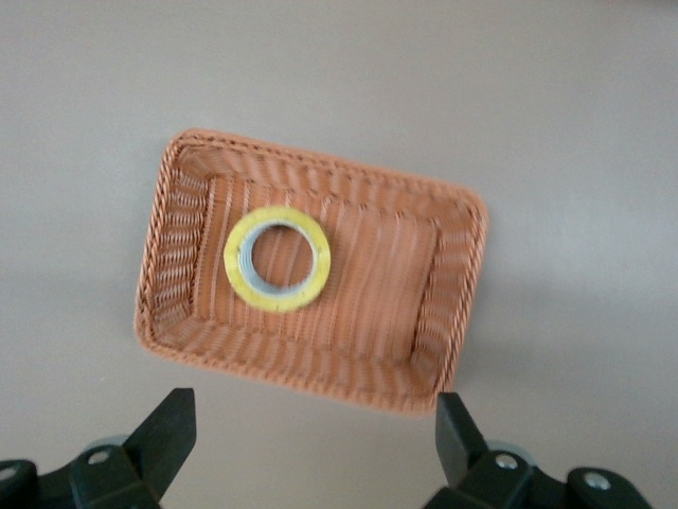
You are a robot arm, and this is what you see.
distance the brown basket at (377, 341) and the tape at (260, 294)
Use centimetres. Roughly 15.3 centimetres.
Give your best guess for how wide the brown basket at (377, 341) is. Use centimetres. Close to 24.2 centimetres.
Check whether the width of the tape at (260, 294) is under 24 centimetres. Yes.
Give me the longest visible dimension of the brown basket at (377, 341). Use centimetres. Estimated 34.4 centimetres.
